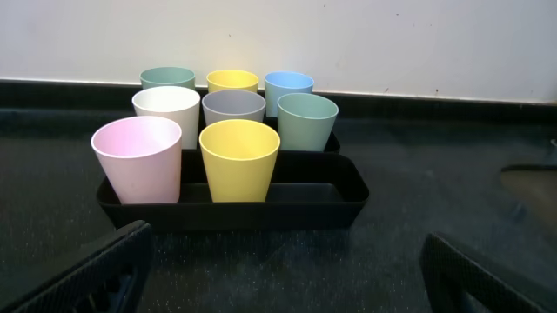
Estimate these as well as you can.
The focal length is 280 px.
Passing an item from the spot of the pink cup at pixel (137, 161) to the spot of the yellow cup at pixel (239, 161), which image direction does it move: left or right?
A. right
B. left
A
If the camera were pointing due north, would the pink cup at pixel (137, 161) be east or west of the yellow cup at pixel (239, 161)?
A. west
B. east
A
